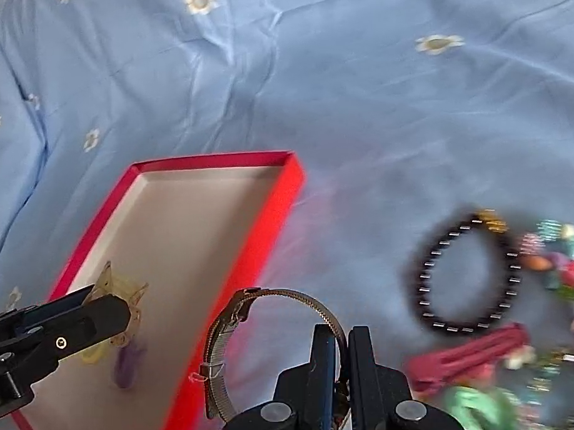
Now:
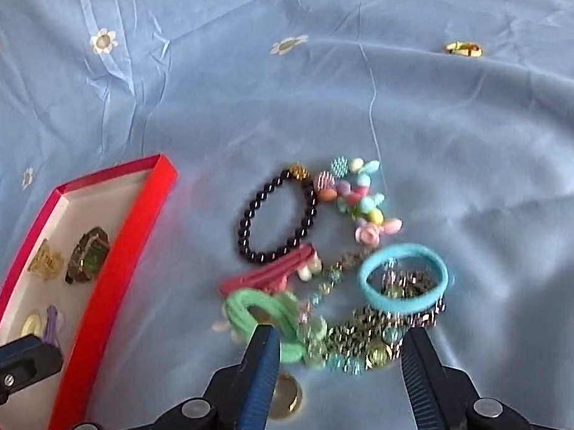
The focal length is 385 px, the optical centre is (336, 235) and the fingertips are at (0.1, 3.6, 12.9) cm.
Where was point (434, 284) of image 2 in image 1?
out of view
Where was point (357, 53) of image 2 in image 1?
[538, 79]
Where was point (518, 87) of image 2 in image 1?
out of view
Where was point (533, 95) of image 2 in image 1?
out of view
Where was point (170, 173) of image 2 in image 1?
[297, 176]
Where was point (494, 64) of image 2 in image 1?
out of view
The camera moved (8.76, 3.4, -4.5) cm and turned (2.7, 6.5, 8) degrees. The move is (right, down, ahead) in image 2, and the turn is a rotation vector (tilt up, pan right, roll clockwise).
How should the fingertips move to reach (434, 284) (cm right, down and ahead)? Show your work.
Same point in image 1: out of view, so can't triangulate
Estimated depth ≈ 17.2 cm
Right of the camera = (x - centre x) · depth / focal length = (434 - 336) · 17.2 / 385 = 4.4 cm
Down from the camera = (y - centre y) · depth / focal length = (284 - 235) · 17.2 / 385 = 2.2 cm
Offset = (right, down, depth) - fingertips = (4.4, 2.2, 17.2) - (0.1, 3.6, 12.9) = (4.3, -1.4, 4.3) cm
Between the fingers? no
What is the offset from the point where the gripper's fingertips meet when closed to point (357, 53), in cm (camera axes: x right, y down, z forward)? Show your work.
Same point in image 1: (538, 79)
Lens distortion: too large to triangulate
Estimated depth ≈ 30.9 cm
Right of the camera ≈ 1.8 cm
Down from the camera ≈ -15.9 cm
Offset = (right, down, depth) - fingertips = (1.8, -15.9, 30.9) - (0.1, 3.6, 12.9) = (1.7, -19.5, 18.0) cm
Between the fingers? no
